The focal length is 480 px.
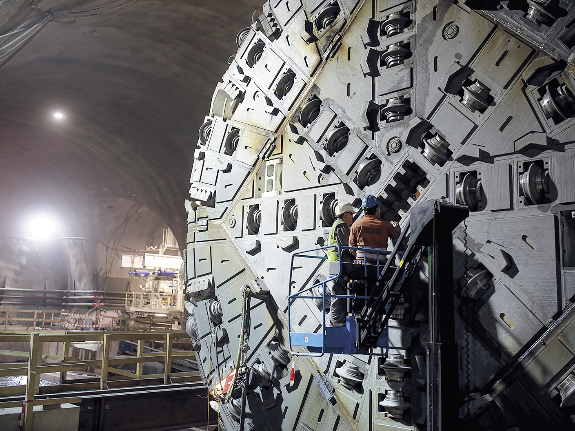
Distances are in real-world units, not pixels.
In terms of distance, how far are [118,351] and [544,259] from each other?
1652cm

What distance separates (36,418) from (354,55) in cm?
740

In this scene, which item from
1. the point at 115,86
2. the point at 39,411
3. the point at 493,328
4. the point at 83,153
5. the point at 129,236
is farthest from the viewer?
the point at 129,236

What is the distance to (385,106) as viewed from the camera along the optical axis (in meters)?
6.14

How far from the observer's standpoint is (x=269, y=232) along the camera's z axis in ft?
25.5

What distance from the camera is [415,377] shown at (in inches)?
207

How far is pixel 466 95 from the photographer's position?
5294 mm

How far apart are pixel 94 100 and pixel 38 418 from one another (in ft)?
37.5

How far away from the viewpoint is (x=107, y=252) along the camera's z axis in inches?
955

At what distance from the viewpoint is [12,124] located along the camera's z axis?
18.2 m

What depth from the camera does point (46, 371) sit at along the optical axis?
8646 mm

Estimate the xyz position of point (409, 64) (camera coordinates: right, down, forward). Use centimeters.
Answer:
(151, -186, 593)

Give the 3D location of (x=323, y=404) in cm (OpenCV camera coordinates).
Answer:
(48, 250, 638)

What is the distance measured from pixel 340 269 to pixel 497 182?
1878mm

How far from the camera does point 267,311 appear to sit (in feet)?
25.2

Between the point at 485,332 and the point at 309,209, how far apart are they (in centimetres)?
303

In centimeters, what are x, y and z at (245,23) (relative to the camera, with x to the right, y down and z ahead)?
(-108, -496, 1249)

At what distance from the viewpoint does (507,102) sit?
4.98 metres

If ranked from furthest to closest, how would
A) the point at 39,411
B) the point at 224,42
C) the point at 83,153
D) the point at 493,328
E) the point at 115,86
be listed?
the point at 83,153, the point at 115,86, the point at 224,42, the point at 39,411, the point at 493,328

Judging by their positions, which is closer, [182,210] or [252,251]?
[252,251]

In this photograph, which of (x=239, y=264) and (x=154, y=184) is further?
(x=154, y=184)

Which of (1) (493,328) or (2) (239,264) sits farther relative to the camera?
(2) (239,264)

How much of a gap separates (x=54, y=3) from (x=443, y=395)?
10.3m
